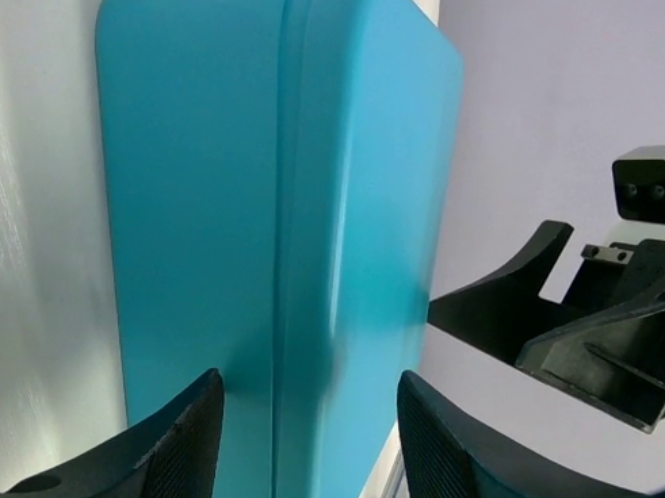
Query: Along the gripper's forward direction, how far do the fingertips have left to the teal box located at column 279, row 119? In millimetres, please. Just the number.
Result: 28
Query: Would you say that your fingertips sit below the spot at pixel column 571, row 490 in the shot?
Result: no
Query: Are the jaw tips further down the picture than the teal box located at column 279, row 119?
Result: yes
